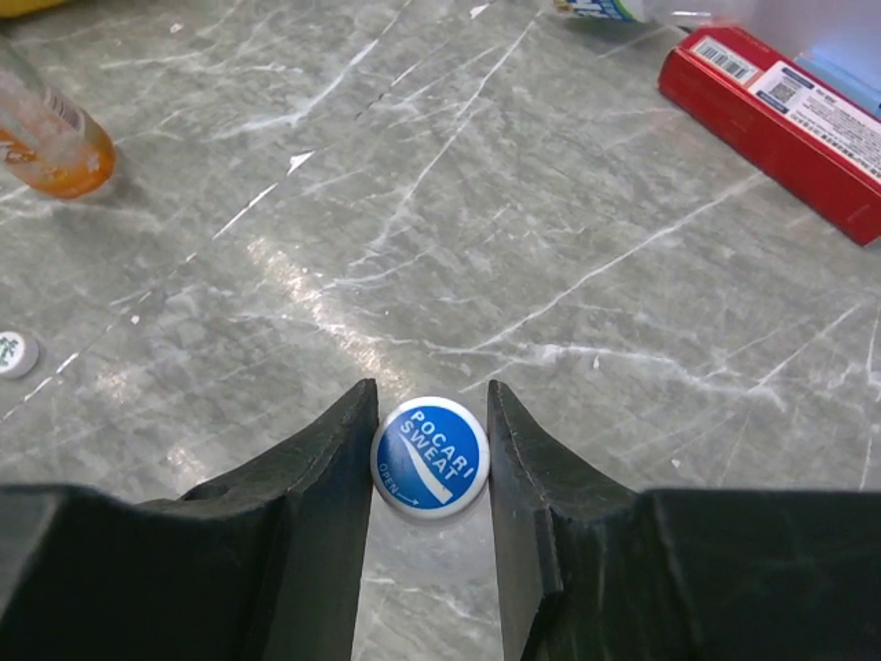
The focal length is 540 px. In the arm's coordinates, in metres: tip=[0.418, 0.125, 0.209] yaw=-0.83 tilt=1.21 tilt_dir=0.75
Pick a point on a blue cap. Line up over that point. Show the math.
Blue cap: pixel (430, 453)
Spot straight below the gripper: (431, 394)
Gap right in the picture ≈ 0.001 m
Gap up in the picture ≈ -0.018 m
Picture right, in the arm's axes = (cos(yaw), sin(yaw)) = (cos(-0.83), sin(-0.83)) = (0.675, -0.738)
Picture up, in the arm's axes = (-sin(yaw), cos(yaw)) = (0.738, 0.675)
Move = gap right * picture right + gap up * picture up = 0.001 * (0.675, -0.738) + (-0.018) * (0.738, 0.675) = (-0.013, -0.013) m
Target = tip + move = (0.418, 0.125) + (-0.013, -0.013) = (0.405, 0.112) m
Distance to move = sqrt((-0.013)^2 + (-0.013)^2) = 0.018 m
Lined up to begin with (within 0.02 m)? 0.018 < 0.02, so yes
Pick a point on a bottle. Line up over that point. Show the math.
Bottle: pixel (57, 150)
Spot straight below the gripper: (431, 394)
Gap right in the picture ≈ -0.261 m
Gap up in the picture ≈ 0.194 m
Picture right, in the arm's axes = (cos(yaw), sin(yaw)) = (cos(-0.83), sin(-0.83)) = (0.675, -0.738)
Picture up, in the arm's axes = (-sin(yaw), cos(yaw)) = (0.738, 0.675)
Move = gap right * picture right + gap up * picture up = -0.261 * (0.675, -0.738) + 0.194 * (0.738, 0.675) = (-0.033, 0.324) m
Target = tip + move = (0.418, 0.125) + (-0.033, 0.324) = (0.385, 0.449) m
Distance to move = sqrt((-0.033)^2 + 0.324^2) = 0.326 m
Lined up to begin with (within 0.02 m)? 0.326 >= 0.02, so no
